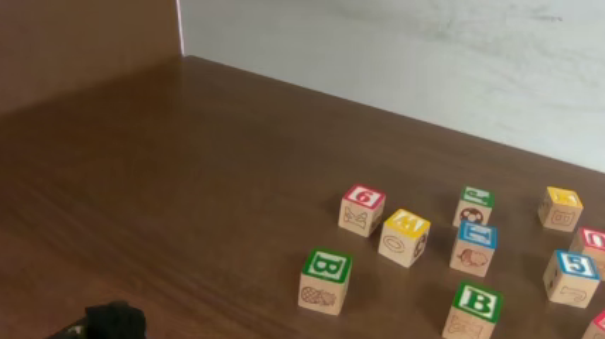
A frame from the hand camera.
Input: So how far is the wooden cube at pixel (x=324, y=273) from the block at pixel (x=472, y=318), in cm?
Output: Around 10.2 cm.
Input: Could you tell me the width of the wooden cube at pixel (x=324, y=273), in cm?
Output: Around 3.1 cm.
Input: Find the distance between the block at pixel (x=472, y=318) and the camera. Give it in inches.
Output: Around 11.8 in.
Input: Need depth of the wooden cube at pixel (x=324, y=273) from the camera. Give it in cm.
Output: Around 31.0 cm.
